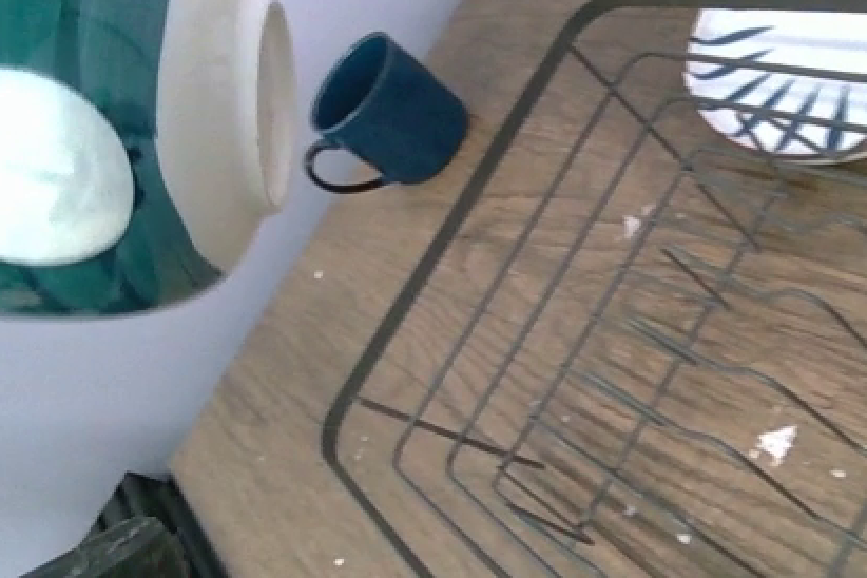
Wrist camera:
In the image, the sideways direction toward the bowl at x=91, y=72 for the gripper is left.
best vertical move in the frame to get away from the bowl at x=91, y=72: down
